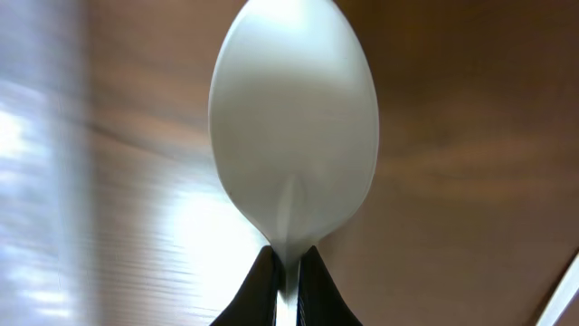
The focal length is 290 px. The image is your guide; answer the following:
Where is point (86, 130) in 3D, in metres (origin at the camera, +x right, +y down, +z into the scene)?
(-0.112, -0.017, 0.163)

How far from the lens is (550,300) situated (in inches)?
7.30

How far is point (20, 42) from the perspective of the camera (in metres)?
0.149

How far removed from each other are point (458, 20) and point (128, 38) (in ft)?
0.540

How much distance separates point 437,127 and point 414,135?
0.041 ft

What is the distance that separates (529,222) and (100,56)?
25.7cm

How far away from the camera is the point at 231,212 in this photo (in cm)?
17.5

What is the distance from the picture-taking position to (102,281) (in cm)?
19.2

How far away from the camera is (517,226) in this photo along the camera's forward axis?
0.172 metres

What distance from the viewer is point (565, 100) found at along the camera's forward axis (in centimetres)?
15.1

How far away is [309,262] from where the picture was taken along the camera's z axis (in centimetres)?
8.2

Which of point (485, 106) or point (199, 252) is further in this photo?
point (199, 252)

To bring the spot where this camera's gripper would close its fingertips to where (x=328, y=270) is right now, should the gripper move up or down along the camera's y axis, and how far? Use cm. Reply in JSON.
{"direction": "down", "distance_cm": 3.3}

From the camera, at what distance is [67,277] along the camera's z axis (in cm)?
19.1

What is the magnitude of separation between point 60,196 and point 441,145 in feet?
0.732

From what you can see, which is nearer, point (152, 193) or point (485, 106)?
point (485, 106)

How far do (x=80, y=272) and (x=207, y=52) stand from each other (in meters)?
0.164

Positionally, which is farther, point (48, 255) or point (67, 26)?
point (48, 255)

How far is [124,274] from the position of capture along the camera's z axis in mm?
190

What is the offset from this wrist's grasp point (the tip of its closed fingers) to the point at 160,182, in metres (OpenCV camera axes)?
(-0.073, -0.023, 0.076)

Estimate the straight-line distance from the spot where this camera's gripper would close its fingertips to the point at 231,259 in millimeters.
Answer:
100

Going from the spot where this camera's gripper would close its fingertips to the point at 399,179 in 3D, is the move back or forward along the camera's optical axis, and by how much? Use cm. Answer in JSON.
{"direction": "forward", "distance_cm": 7.1}

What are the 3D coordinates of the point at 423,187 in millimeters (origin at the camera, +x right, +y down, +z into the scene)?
(78, 15, 167)

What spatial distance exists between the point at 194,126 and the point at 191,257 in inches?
3.30

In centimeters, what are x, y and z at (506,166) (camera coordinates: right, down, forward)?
(12.2, 0.2, 16.2)
